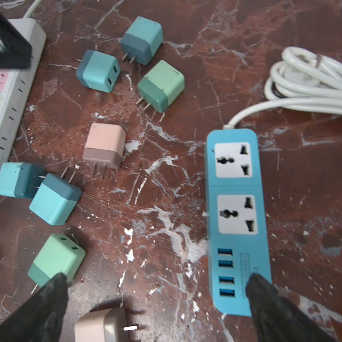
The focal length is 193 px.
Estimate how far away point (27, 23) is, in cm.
29.2
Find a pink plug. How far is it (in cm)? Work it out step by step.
Location: (101, 325)
Edges: (75, 324), (127, 324)
Apparent span = 127 − 75 = 52 px
Actual span ≈ 5.1 cm
Depth = focal length × actual span / apparent span = 193 × 5.1 / 52 = 18.9 cm
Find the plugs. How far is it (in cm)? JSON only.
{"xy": [56, 198], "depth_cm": 22.1}
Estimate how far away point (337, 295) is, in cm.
17.9
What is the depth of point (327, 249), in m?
0.188
